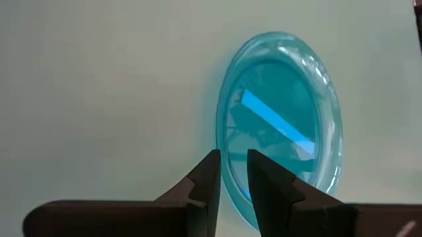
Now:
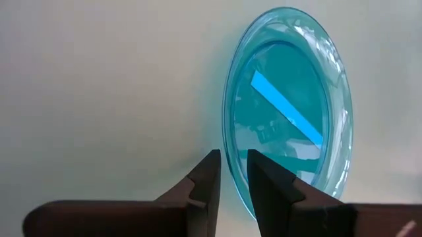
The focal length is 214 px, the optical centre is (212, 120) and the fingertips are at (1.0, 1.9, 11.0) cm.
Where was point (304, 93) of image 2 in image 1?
[294, 106]
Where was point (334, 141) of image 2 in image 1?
[325, 148]
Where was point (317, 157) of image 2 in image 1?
[308, 162]
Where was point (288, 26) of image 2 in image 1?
[274, 47]
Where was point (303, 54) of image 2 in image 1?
[292, 70]
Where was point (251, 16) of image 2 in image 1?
[240, 42]
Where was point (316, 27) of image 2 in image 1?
[300, 46]
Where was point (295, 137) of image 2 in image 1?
[290, 144]
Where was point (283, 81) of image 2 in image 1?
[272, 96]
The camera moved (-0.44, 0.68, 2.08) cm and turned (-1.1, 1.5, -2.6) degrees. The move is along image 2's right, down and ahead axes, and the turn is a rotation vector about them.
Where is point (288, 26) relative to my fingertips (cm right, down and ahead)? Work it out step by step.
In image 1: (274, 47)
Lens distortion: small
Without the rotation = (274, 47) rotated by (1.1, -1.5, 2.6) degrees = (272, 46)
Parallax in y = 46 - 26 = 20 px
Pixels from centre = 46 - 120 = -74 px
Depth = (focal length * move down - pixels from centre * move ahead) / parallax = (214 * 0.68 - (-74) * 2.08) / 20 = (145.52 - (-153.92)) / 20 = 299.44 / 20 = 15.0 cm
Right of the camera = (x - centre x) * depth / focal length = (288 - 212) * 15.0 / 214 = 5.3 cm
Down from the camera = (y - centre y) * depth / focal length = (26 - 120) * 15.0 / 214 = -6.6 cm
From the fingertips = (right, down, depth) - fingertips = (5.3, -6.6, 15.0) - (1.0, 1.9, 11.0) = (4.3, -8.5, 4.0) cm
Between the fingers? no
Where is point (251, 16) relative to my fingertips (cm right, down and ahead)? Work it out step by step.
In image 1: (240, 42)
Lens distortion: small
Without the rotation = (240, 42) rotated by (1.1, -1.5, 2.6) degrees = (238, 39)
Parallax in y = 39 - 16 = 23 px
Pixels from centre = 39 - 120 = -81 px
Depth = (focal length * move down - pixels from centre * move ahead) / parallax = (214 * 0.68 - (-81) * 2.08) / 23 = (145.52 - (-168.48)) / 23 = 314 / 23 = 13.7 cm
Right of the camera = (x - centre x) * depth / focal length = (251 - 212) * 13.7 / 214 = 2.5 cm
Down from the camera = (y - centre y) * depth / focal length = (16 - 120) * 13.7 / 214 = -6.7 cm
From the fingertips = (right, down, depth) - fingertips = (2.5, -6.7, 13.7) - (1.0, 1.9, 11.0) = (1.5, -8.6, 2.7) cm
Between the fingers? no
